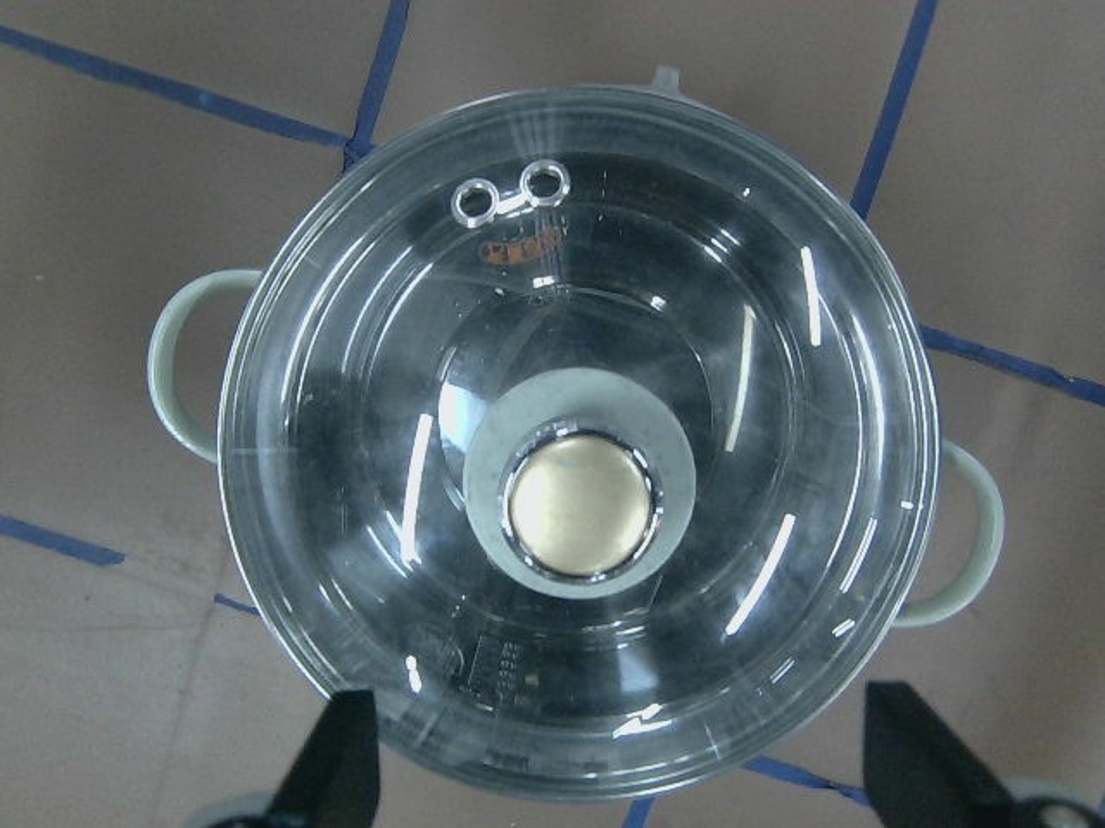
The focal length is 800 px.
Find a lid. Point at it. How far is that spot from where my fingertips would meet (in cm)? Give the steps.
Where the fingertips would meet: pixel (615, 702), depth ~ 16.0 cm
Lid: pixel (577, 423), depth ~ 21.1 cm
Ahead = object depth - fingertip depth = 21.1 - 16.0 = 5.1 cm
Right of the fingertips ~ -0.6 cm
Down from the fingertips ~ -5.5 cm
Total distance = sqrt(ahead**2 + right**2 + down**2) = sqrt(5.1**2 + (-0.6)**2 + (-5.5)**2) = 7.5 cm
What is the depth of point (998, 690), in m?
0.421
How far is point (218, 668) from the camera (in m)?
0.426
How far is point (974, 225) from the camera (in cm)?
39.3
